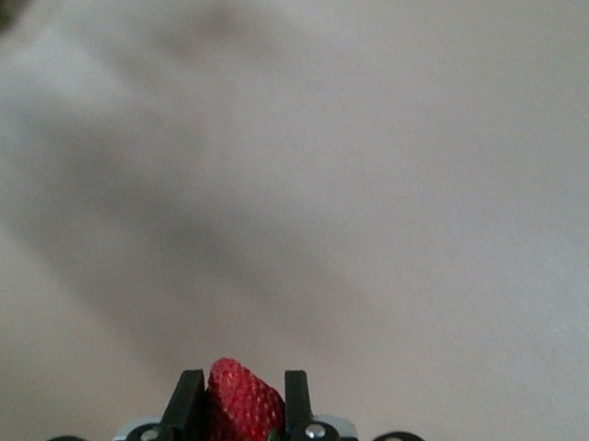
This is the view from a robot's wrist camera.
Which object has the greater depth, point (149,428) or the strawberry at (238,417)? Tell me briefly.
Answer: I think the strawberry at (238,417).
i need the depth for point (537,228)
(in cm) Tell me briefly.
Answer: Somewhere near 29.0 cm.
Estimate how far point (55,38) lies from the strawberry at (238,417) in the physical scene. (in cm) Tell me briefly.
Answer: About 39.5 cm.
